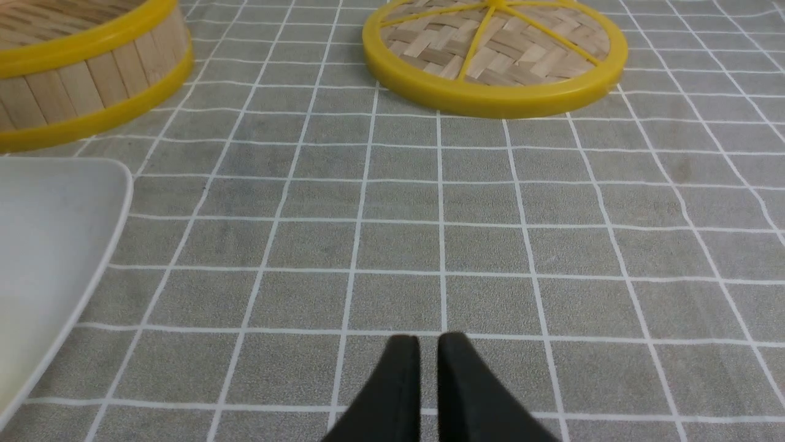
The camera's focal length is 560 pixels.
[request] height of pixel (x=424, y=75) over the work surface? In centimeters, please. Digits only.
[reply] 1.9
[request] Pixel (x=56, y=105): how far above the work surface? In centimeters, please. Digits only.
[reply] 2.9
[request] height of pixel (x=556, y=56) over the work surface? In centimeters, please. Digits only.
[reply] 2.3
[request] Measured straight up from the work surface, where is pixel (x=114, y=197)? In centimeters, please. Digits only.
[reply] 2.1
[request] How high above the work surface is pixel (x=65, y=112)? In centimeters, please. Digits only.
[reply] 2.3
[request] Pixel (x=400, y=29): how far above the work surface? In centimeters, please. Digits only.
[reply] 2.4
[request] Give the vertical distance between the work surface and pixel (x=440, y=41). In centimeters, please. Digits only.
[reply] 2.6
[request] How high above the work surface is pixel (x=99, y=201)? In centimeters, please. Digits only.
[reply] 1.7
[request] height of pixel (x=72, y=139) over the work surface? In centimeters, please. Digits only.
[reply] 0.0
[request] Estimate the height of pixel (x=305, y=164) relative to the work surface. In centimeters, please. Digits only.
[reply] 0.0
